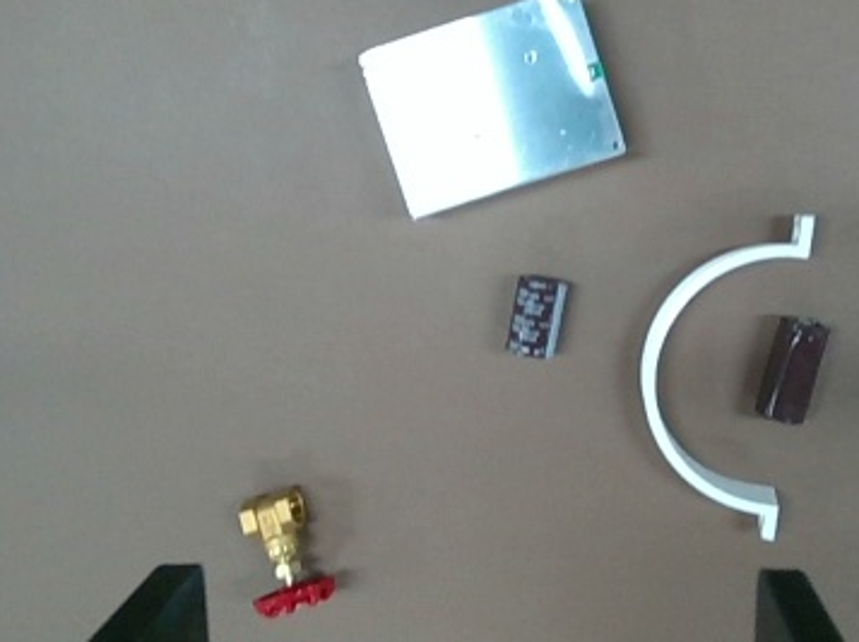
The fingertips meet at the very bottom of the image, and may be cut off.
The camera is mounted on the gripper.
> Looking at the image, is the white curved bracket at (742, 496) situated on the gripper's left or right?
Right, as far as I can tell.
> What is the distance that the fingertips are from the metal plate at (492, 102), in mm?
Close to 399 mm.
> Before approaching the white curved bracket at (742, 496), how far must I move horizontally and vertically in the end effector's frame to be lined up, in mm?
It's 134 mm right and 114 mm down.
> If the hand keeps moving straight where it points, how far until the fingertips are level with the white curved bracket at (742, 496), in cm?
That'd be 39.9 cm.
